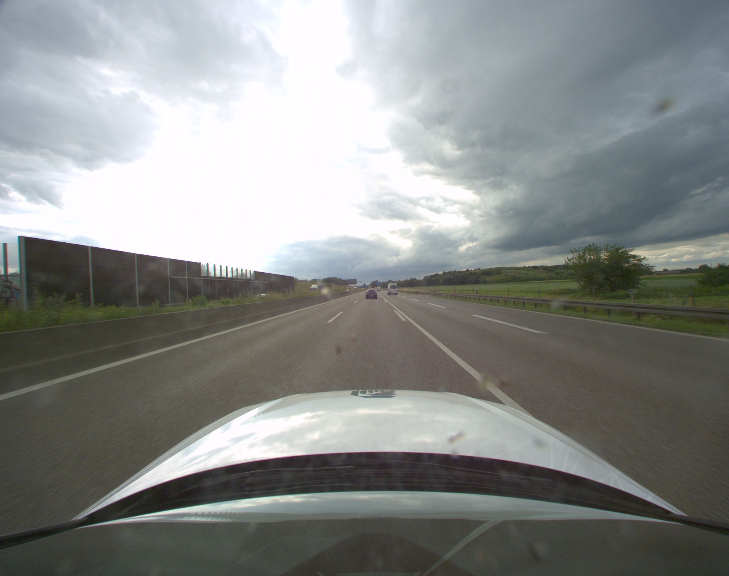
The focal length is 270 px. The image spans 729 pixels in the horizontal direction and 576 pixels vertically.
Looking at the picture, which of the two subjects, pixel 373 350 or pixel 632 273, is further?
pixel 632 273

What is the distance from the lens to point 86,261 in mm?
26189

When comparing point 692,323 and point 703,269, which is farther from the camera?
point 703,269

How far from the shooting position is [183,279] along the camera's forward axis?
39.5 meters

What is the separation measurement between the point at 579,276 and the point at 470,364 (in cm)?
4887

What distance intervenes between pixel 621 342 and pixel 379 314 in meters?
11.2

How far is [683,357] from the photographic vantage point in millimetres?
5443

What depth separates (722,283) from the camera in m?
39.4

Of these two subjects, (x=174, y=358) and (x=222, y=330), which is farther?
(x=222, y=330)

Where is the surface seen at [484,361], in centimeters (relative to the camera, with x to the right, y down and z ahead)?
(235, 152, 558)

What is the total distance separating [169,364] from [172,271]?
127ft

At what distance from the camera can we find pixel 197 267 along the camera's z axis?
140 feet

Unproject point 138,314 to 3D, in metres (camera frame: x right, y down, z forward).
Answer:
(-6.78, 0.80, 8.00)

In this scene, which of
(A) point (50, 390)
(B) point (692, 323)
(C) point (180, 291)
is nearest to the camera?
(A) point (50, 390)

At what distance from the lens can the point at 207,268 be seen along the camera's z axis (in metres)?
45.4

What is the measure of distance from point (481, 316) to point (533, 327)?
4.22 meters

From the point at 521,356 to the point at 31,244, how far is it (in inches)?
1370

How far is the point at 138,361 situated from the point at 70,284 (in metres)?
28.6

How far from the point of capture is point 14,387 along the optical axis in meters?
4.68

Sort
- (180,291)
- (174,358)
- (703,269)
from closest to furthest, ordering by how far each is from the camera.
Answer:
(174,358)
(180,291)
(703,269)

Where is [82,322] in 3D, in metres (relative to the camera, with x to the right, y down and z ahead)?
(-6.78, 0.84, 6.44)

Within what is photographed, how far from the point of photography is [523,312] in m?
15.1

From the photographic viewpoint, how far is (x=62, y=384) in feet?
15.6
